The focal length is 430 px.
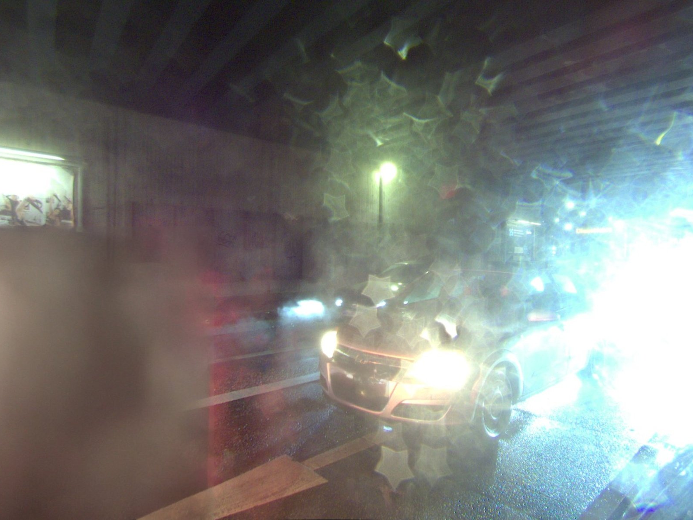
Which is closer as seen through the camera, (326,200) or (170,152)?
(170,152)

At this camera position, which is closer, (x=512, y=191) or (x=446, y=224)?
(x=446, y=224)

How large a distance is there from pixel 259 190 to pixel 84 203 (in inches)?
187

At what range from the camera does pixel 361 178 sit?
52.2ft

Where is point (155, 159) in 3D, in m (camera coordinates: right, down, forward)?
(-4.82, -2.44, 10.64)

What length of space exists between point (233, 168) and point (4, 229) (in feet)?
18.4

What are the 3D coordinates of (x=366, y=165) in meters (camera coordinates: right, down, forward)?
(0.74, -3.40, 16.11)

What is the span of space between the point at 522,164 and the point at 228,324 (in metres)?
15.0

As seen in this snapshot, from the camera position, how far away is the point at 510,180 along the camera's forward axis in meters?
22.4

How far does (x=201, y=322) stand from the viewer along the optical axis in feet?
27.1

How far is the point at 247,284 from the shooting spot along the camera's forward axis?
1262cm

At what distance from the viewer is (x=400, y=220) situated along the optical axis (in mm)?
17592

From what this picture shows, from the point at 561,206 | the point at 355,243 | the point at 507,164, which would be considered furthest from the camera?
the point at 561,206

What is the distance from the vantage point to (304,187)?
1402 centimetres

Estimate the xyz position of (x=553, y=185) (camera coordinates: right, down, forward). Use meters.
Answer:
(11.58, -4.01, 24.52)

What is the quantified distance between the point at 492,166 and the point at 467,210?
2526 millimetres

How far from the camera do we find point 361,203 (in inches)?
627

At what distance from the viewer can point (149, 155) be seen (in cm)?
1055

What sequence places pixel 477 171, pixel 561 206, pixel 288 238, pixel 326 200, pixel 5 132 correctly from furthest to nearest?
pixel 561 206 → pixel 477 171 → pixel 326 200 → pixel 288 238 → pixel 5 132

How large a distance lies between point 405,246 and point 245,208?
7.60 m

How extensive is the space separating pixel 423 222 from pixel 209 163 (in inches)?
393

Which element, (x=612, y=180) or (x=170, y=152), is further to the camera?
(x=612, y=180)

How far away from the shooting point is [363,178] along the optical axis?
52.5 ft
